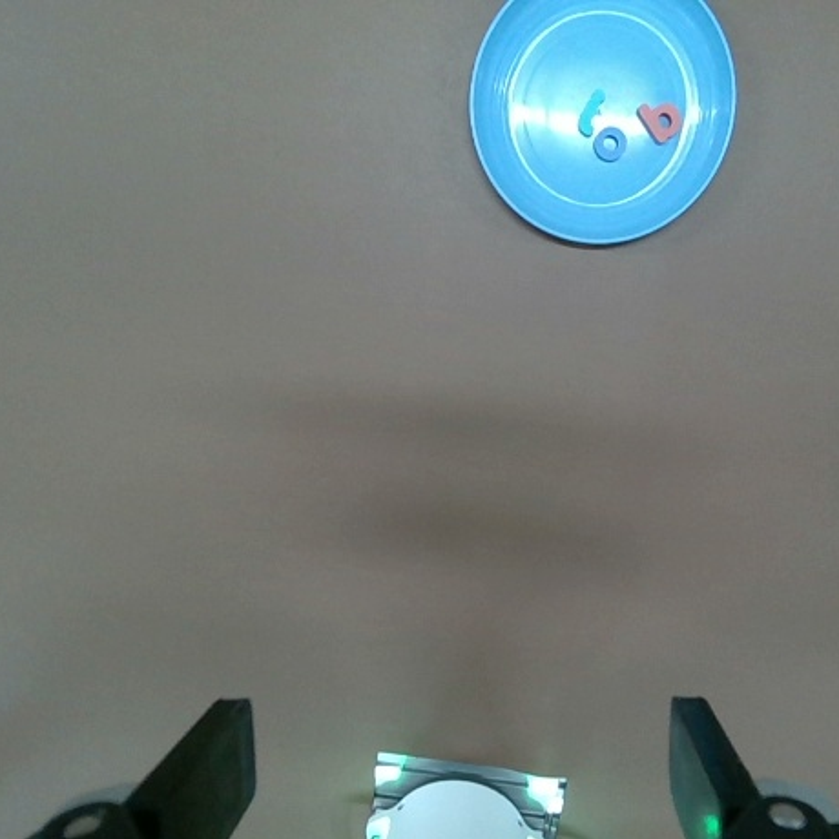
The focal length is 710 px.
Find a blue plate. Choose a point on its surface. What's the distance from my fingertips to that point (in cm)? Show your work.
Where the fingertips would meet: at (464, 712), depth ~ 16.4 cm
Blue plate: at (549, 185), depth ~ 55.2 cm
Ahead = object depth - fingertip depth = 55.2 - 16.4 = 38.8 cm
Right of the fingertips ~ 4.2 cm
Down from the fingertips ~ -26.6 cm
Distance = sqrt(ahead**2 + right**2 + down**2) = sqrt(38.8**2 + 4.2**2 + (-26.6)**2) = 47.2 cm
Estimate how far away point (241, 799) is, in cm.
14.4
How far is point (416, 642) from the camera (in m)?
0.68
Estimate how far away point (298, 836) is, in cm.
74.1
